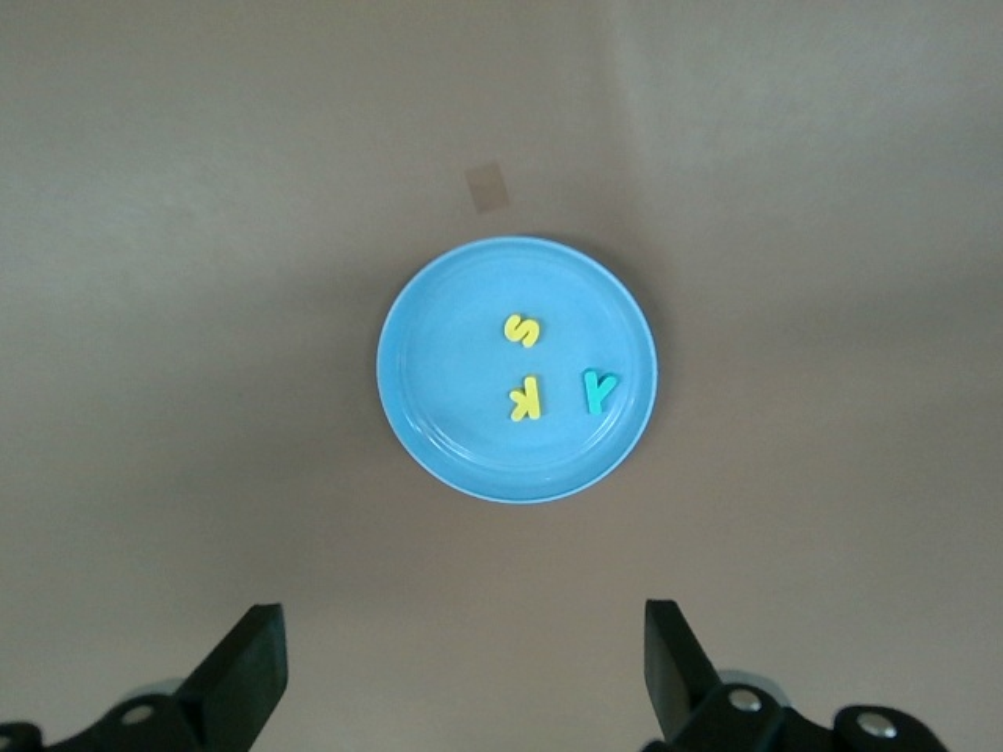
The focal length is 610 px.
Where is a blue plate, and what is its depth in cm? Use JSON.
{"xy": [517, 364], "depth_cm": 44.7}
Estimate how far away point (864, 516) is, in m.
0.468
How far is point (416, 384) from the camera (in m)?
0.452
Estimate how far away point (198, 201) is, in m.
0.433
